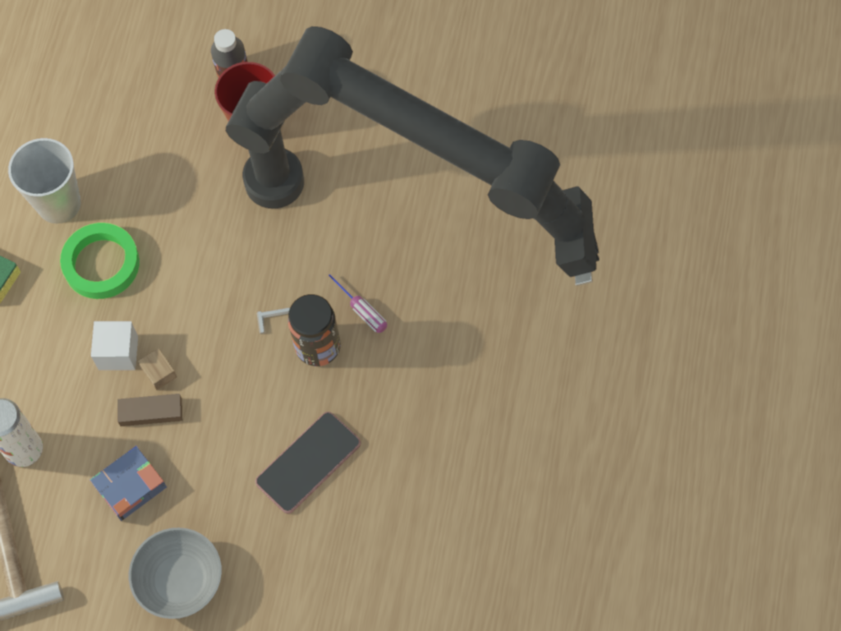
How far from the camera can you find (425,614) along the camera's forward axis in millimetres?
2332

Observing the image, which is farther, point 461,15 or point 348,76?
point 461,15

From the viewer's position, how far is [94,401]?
2.467 m

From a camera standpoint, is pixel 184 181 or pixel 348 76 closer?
pixel 348 76

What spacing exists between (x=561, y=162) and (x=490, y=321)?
0.885 ft

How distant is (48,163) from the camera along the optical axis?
255.0 cm

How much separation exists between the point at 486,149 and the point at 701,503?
0.582 metres

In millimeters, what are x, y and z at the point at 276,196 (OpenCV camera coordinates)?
(-205, -169, 2542)

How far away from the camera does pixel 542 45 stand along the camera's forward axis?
2.663m

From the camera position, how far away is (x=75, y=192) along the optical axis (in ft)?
8.305

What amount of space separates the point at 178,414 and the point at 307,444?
0.181 meters

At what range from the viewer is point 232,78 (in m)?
2.570

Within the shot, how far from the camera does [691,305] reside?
2489mm

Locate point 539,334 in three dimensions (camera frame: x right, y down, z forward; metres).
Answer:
(0.166, 0.027, 2.481)

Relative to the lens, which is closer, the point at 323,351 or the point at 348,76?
the point at 348,76

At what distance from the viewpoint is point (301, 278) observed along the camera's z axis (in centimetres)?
252.8

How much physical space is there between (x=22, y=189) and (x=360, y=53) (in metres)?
0.537

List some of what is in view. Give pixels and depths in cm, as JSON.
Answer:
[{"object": "screwdriver", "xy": [365, 310], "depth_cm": 248.3}, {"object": "block", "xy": [157, 369], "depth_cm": 245.5}]
